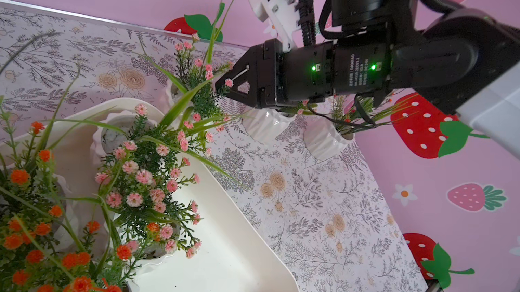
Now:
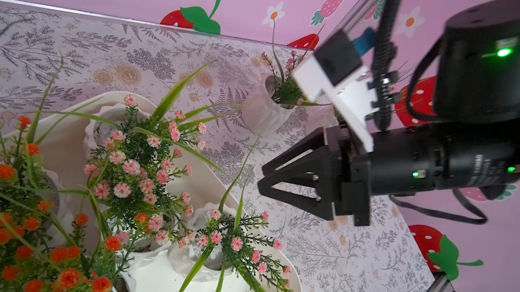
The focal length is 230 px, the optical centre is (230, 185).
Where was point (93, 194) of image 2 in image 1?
[105, 202]
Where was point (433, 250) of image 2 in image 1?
[427, 258]
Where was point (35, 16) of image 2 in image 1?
[41, 19]
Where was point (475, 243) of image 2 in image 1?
[466, 251]
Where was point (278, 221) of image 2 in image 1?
[277, 227]
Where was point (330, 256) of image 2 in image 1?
[327, 263]
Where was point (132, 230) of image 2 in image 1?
[140, 238]
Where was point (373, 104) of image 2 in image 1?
moved
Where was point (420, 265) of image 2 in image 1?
[414, 272]
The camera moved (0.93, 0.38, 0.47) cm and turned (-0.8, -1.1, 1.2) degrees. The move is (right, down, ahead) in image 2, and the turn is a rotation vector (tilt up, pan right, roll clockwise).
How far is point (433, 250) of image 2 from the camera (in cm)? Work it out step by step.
In image 1: (427, 258)
Lens distortion: small
Without the rotation = (427, 258) rotated by (0.8, 1.1, -1.2) degrees = (435, 251)
Disparity in x = 435 - 433 = 2 px, too small to triangulate
Depth ~ 63.2 cm
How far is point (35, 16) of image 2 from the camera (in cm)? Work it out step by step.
In image 1: (41, 19)
Lens distortion: small, but non-square pixels can throw off triangulation
Depth ~ 35.7 cm
